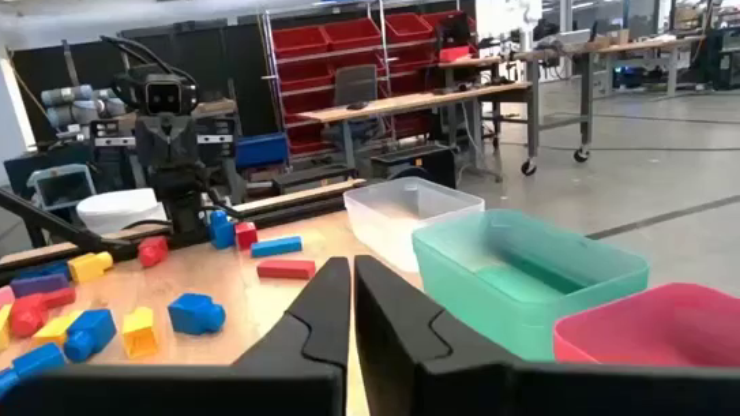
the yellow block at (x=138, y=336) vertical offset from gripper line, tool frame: down by 23.0 cm
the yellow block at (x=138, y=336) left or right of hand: left
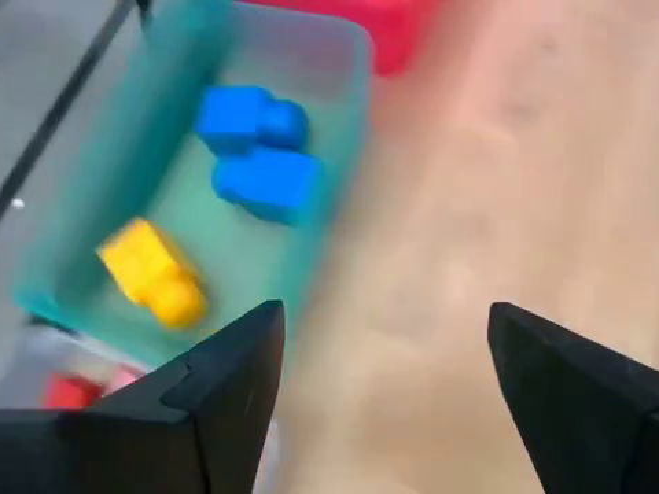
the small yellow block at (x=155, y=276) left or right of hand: left
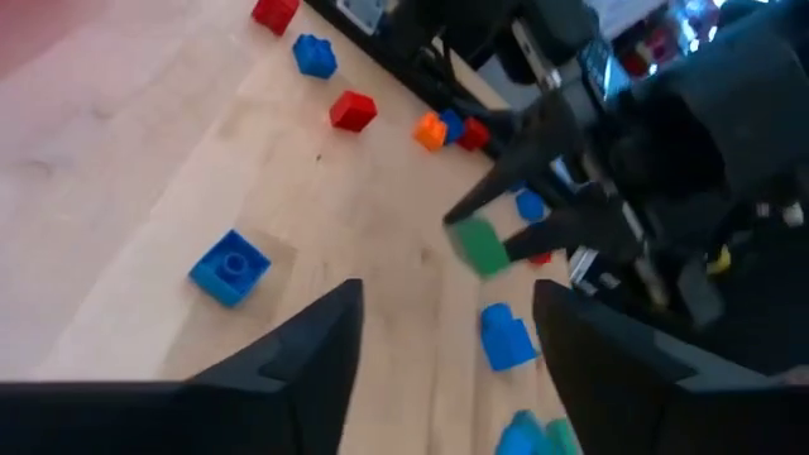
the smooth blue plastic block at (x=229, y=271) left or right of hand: left
